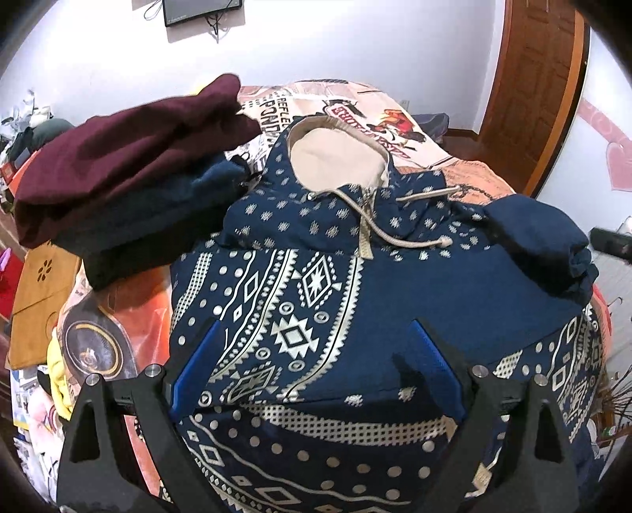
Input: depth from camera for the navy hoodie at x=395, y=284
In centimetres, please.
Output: Approximately 20.8 cm
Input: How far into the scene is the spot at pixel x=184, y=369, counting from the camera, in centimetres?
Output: Approximately 7.0 cm
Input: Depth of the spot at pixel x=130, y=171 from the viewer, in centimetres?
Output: Approximately 15.1 cm
